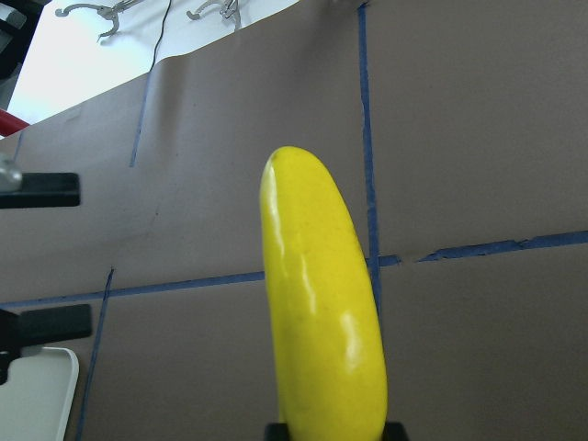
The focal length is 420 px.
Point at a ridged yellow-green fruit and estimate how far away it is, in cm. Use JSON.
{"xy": [325, 328], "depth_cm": 13.0}
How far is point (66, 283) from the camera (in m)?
0.659
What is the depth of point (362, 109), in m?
0.490
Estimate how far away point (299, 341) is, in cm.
13.2
